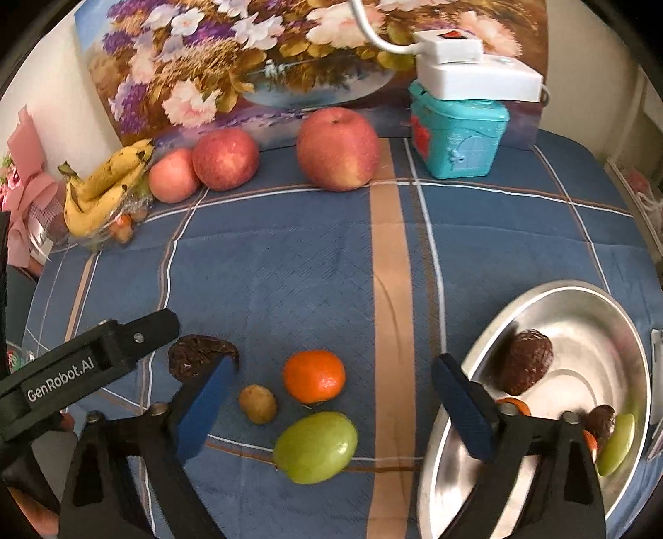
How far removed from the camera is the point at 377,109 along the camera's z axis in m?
0.228

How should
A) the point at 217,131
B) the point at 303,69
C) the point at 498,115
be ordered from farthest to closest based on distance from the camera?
the point at 217,131 > the point at 303,69 > the point at 498,115

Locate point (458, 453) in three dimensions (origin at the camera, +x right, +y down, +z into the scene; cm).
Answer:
(7.8, 10.2, 11.5)

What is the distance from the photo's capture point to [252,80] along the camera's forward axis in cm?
20.1

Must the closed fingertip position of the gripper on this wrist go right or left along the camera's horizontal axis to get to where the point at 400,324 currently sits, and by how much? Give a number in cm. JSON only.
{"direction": "right", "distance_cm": 4.4}

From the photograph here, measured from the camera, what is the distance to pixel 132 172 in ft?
0.759

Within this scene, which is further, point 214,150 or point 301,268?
point 214,150

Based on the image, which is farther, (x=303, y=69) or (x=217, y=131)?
(x=217, y=131)

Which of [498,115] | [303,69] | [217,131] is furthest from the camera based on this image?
[217,131]

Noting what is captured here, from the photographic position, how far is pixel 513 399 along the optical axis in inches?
4.41

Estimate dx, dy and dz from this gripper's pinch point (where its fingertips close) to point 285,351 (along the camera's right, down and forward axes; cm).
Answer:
(-3.1, 0.8, 3.7)

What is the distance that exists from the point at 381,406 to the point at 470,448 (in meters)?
0.082

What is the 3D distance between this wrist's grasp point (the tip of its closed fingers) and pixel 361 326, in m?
0.040

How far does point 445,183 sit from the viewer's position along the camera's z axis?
209 mm

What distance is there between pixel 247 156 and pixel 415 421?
27.1 cm

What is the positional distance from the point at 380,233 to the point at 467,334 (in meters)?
0.099

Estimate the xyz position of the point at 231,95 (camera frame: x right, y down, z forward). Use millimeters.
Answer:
(-113, -216, 215)

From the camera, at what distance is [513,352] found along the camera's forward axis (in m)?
0.122

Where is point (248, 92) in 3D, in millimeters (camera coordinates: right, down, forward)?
(-92, -215, 213)

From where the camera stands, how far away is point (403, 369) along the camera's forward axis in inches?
5.84

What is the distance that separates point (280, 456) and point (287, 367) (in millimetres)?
52

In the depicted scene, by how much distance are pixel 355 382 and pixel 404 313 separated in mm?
54

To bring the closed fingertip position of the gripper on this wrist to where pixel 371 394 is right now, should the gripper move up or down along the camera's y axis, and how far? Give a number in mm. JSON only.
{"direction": "down", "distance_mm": 31}

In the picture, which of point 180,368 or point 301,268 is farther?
point 301,268

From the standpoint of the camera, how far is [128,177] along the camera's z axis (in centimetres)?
22.8

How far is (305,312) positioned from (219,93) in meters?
0.266

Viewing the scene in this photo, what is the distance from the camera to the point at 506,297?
0.151 m
